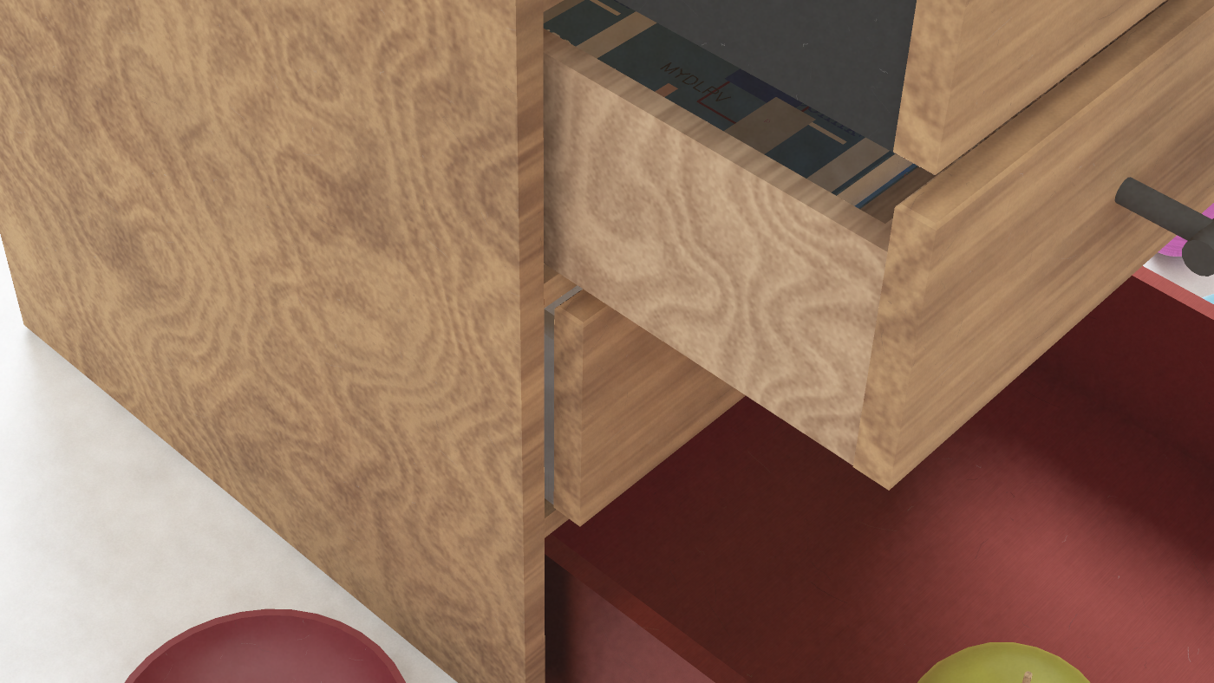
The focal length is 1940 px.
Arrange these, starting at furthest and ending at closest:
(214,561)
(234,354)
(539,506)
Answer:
(214,561)
(234,354)
(539,506)

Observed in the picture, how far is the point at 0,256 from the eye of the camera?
2.968ft

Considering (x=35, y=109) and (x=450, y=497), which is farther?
(x=35, y=109)

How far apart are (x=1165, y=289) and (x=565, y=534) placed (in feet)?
0.847

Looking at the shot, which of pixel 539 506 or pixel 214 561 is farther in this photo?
pixel 214 561

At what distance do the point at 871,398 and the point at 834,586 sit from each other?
0.271 meters

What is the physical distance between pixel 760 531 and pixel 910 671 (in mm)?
85

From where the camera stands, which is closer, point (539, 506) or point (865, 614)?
point (539, 506)

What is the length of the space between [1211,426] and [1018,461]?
78 millimetres

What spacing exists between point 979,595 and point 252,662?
0.916ft

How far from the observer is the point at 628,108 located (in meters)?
0.510

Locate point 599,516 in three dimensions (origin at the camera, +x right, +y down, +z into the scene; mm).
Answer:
(-3, 70, 778)

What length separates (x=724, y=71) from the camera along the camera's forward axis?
61.8cm

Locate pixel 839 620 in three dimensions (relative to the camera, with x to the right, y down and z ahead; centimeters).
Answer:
(8.9, 10.7, 74.3)

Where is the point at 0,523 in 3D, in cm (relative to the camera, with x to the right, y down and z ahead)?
(-24.6, 7.4, 78.8)

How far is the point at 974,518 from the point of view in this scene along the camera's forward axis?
2.564 feet

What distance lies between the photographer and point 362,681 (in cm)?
71.9

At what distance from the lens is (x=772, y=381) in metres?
0.526

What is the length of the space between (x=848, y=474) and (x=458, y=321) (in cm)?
25.6

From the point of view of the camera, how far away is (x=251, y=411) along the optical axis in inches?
29.14

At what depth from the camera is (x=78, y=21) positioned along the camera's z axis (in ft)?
2.209

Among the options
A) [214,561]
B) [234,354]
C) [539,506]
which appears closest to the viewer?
[539,506]

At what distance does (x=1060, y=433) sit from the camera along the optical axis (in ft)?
2.679
